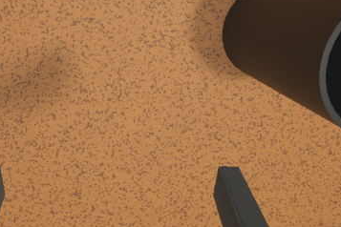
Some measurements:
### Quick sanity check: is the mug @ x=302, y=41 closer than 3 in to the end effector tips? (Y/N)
N

